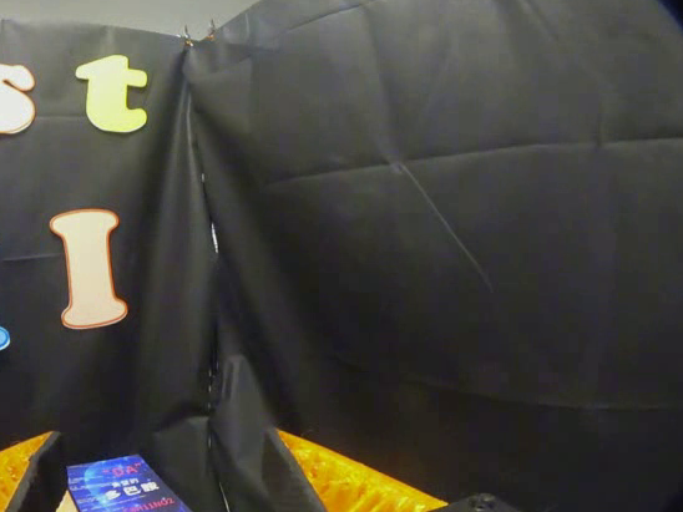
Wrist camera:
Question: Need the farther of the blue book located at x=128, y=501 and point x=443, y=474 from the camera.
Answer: point x=443, y=474

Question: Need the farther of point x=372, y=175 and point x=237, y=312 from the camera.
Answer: point x=237, y=312

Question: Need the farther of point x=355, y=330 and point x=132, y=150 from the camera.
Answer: point x=132, y=150

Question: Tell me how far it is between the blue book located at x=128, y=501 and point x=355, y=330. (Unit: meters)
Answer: 0.524 metres

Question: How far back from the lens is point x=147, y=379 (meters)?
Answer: 0.905 metres

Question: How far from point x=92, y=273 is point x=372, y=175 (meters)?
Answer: 0.667 metres

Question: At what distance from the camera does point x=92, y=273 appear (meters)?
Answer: 0.787 metres

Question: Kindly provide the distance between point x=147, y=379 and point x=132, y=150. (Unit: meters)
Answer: 0.697 metres

